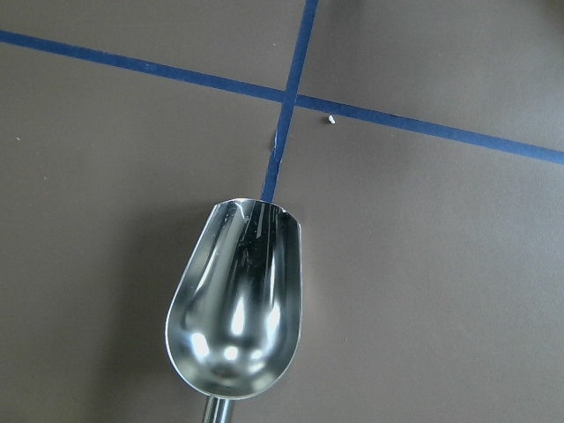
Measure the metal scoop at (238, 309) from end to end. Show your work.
True span: about 15.1 cm
Edge pixels: (210, 395), (274, 204)
Span in the image = sqrt((274 - 210)^2 + (395 - 204)^2) = 201 px
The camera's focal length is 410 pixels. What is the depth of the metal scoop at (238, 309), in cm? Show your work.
Depth = focal length * true span / span in the image = 410 * 15.1 / 201 = 30.8 cm
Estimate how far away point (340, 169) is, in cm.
34.3
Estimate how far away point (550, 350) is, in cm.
33.8
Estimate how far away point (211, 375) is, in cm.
30.1
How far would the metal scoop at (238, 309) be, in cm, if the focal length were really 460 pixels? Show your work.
Depth = focal length * true span / span in the image = 460 * 15.1 / 201 = 34.6 cm
